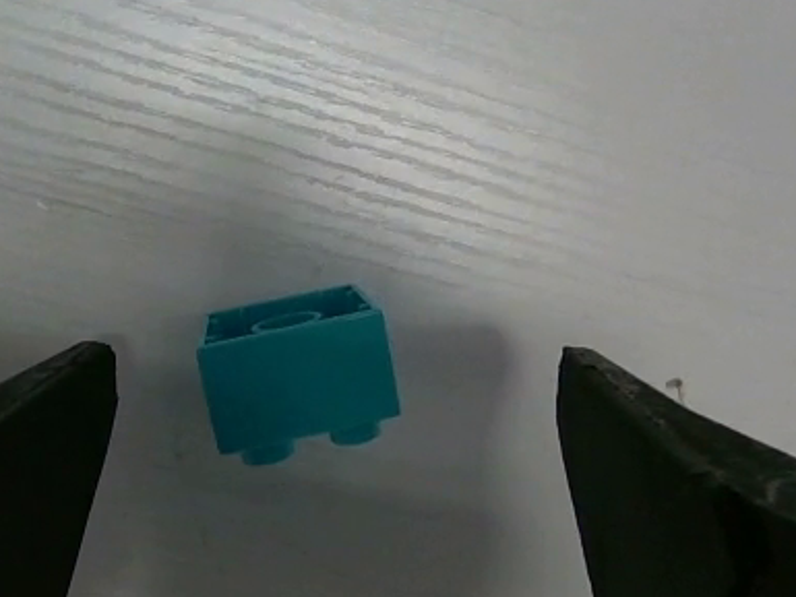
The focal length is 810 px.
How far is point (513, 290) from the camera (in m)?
0.17
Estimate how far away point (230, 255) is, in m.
0.16
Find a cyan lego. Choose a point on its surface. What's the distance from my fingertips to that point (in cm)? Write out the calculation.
Where the fingertips would meet: at (331, 365), depth ≈ 14.9 cm
Cyan lego: at (296, 368), depth ≈ 13.6 cm
Ahead = object depth - fingertip depth = 13.6 - 14.9 = -1.3 cm
Right of the fingertips ≈ -0.5 cm
Down from the fingertips ≈ -0.1 cm
Distance = sqrt(ahead^2 + right^2 + down^2) = sqrt((-1.3)^2 + (-0.5)^2 + (-0.1)^2) = 1.4 cm
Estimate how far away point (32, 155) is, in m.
0.16
